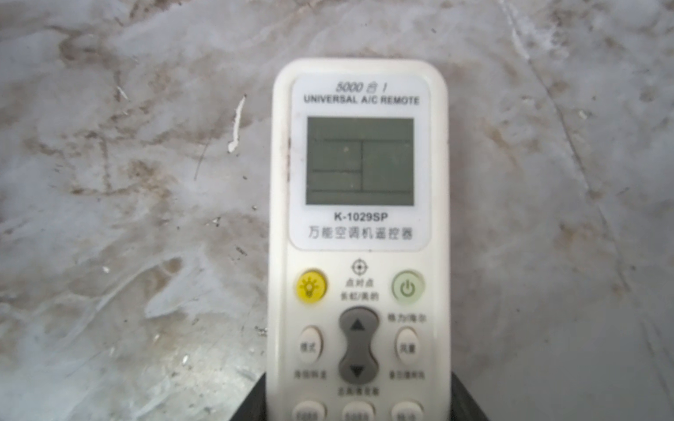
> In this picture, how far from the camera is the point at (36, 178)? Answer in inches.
4.5 inches
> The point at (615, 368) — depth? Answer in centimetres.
9.0 centimetres
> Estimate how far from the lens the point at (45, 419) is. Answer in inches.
4.2 inches
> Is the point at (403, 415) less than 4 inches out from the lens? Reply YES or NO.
YES
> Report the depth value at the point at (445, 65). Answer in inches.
4.0 inches
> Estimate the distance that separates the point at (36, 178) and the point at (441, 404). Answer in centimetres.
15.1 centimetres
